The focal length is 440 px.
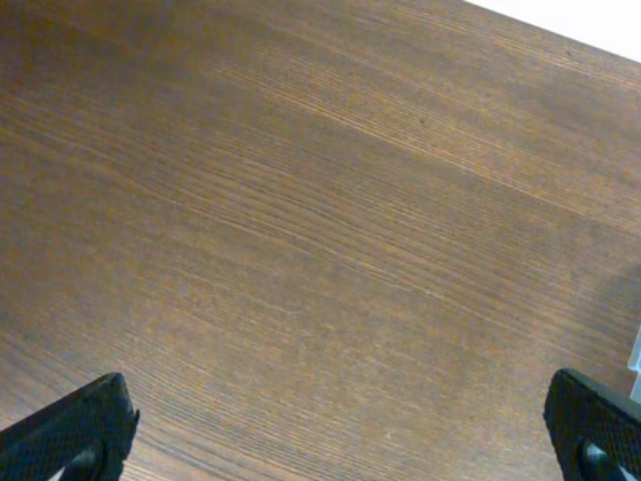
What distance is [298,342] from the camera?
303 mm

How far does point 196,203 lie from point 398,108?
0.559 feet

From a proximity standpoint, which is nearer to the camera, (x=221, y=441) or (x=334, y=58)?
(x=221, y=441)

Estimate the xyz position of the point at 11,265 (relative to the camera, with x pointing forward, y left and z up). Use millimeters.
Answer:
(320, 221, -18)

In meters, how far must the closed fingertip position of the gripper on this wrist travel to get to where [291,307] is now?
0.21

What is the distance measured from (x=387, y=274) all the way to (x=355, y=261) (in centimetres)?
2.5

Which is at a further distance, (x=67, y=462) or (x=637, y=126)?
(x=637, y=126)

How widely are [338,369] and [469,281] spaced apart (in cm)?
11.3

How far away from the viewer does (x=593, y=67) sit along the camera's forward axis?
0.34 meters

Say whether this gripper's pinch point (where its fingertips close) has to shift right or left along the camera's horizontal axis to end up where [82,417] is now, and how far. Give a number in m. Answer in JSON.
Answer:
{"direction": "left", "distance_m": 0.047}

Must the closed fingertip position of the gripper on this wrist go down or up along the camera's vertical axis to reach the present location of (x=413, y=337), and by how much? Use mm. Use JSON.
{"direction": "down", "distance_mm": 34}

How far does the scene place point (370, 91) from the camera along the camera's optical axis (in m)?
0.34

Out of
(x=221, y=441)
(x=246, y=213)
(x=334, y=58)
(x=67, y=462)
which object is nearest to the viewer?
(x=67, y=462)

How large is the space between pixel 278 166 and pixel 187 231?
8.2cm

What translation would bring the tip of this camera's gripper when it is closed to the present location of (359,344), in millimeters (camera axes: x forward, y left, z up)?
(207, -23, -38)

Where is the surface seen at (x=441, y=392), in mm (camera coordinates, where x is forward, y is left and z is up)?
(293, -83, -104)

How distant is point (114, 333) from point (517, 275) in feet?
0.95

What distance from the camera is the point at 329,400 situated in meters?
0.29

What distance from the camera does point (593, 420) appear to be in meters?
0.08

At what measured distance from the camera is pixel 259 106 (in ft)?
1.12

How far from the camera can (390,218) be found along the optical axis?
1.047 feet

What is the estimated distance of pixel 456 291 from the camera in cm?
30.7

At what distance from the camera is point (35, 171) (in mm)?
335

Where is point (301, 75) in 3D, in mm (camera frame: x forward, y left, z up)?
(345, 15, 131)

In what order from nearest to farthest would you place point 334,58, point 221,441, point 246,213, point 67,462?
point 67,462
point 221,441
point 246,213
point 334,58

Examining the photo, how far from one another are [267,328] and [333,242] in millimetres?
76

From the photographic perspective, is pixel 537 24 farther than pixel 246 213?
Yes
